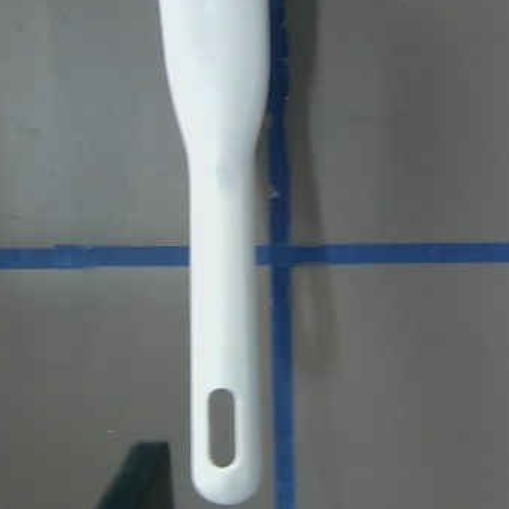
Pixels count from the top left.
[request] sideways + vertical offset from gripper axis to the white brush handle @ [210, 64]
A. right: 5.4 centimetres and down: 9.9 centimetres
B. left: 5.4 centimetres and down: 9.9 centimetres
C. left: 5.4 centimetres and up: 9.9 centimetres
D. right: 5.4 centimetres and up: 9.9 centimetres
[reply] C.
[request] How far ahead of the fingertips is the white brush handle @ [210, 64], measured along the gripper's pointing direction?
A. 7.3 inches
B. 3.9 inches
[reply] B.
